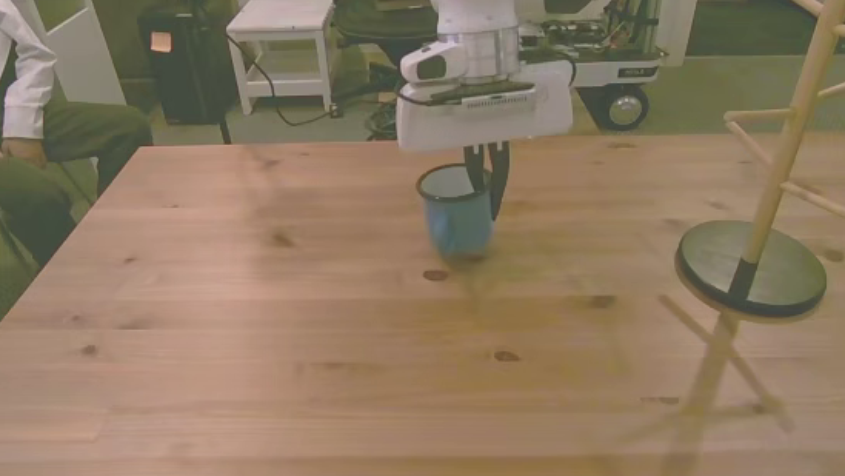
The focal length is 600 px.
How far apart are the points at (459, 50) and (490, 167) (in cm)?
14.7
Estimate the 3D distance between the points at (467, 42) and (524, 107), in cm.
10.5
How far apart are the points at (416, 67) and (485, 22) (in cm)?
8.4
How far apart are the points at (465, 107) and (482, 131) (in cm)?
3.4
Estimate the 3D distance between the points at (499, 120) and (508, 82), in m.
0.044
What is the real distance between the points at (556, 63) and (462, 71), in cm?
11.9
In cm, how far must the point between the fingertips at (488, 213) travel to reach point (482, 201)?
2.6
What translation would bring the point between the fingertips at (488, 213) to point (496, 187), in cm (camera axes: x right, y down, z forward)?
0.6, -3.2, -2.2
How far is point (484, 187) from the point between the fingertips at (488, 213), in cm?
4.1
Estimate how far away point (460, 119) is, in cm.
67.2
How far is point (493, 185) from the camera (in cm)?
70.9
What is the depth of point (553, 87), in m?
0.670
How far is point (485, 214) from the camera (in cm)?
72.0
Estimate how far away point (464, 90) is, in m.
0.658
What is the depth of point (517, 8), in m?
0.694
